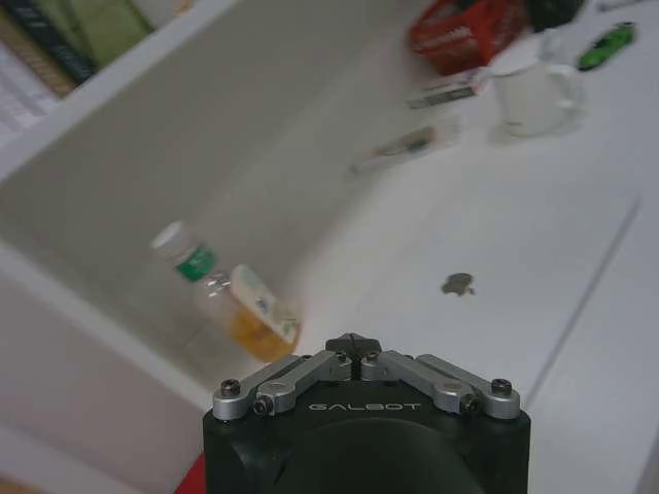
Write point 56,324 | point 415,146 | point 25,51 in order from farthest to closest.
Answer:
point 415,146, point 56,324, point 25,51

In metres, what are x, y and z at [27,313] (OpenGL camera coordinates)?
(-0.382, -0.079, -0.507)

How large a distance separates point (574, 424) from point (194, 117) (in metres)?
0.551

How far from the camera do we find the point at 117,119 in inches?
20.27

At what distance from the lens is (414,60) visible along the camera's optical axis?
772 mm

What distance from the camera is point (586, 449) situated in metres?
0.246

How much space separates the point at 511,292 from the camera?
0.358 m

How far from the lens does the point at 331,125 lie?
692 millimetres

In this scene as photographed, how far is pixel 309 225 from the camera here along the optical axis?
2.172 ft

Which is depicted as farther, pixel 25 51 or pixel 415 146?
pixel 415 146

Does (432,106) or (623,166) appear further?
(432,106)

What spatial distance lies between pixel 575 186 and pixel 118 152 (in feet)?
1.772

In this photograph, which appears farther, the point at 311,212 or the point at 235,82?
the point at 311,212

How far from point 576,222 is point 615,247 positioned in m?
0.046

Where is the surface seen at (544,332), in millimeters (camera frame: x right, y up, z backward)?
(166, -64, -315)

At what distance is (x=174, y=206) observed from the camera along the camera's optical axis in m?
0.577

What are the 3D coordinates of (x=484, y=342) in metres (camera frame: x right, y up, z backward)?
(0.128, -0.076, -0.338)

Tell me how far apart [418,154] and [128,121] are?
416mm

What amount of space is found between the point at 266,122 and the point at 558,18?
0.507 meters

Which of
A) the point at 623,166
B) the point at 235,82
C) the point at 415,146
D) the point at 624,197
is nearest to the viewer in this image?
the point at 624,197

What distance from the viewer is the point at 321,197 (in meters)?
0.691

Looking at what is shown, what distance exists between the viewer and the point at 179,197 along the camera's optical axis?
57.8cm

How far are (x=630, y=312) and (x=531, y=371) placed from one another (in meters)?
0.082
